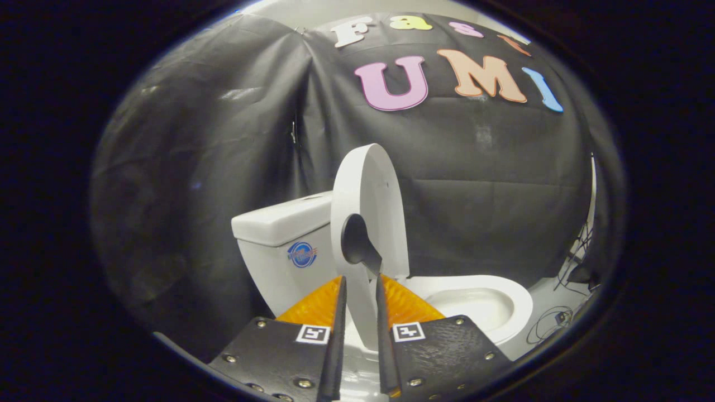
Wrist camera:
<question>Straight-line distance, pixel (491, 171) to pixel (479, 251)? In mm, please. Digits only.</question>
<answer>367</answer>
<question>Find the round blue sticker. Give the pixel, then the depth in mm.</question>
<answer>(302, 254), 225mm</answer>
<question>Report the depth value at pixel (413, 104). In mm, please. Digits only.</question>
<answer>616</answer>
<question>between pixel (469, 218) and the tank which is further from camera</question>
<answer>pixel (469, 218)</answer>
